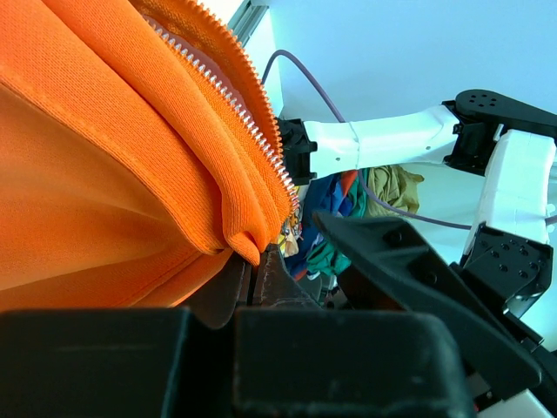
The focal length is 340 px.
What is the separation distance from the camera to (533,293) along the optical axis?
262 millimetres

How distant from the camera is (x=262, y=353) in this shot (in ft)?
0.105

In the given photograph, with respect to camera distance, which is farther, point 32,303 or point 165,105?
point 32,303

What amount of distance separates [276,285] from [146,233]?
6.8cm

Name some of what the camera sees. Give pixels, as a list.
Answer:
- zipper teeth (250, 124)

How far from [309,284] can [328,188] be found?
1.418 ft

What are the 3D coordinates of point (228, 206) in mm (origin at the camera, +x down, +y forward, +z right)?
(-2, 111, -14)

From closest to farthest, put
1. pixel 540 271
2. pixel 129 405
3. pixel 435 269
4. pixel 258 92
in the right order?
pixel 129 405, pixel 258 92, pixel 435 269, pixel 540 271

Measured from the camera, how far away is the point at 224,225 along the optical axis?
11.3cm

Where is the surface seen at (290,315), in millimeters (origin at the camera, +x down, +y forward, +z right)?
(10, 34, 2)

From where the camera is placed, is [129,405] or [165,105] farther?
[165,105]

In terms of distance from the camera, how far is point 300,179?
45.0 centimetres

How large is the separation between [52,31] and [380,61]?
64.6cm

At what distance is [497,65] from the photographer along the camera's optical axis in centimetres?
57.0

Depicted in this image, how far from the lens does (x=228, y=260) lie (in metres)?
0.122

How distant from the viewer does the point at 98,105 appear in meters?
0.091

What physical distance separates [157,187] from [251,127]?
4.1cm

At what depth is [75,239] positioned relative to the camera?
139 mm
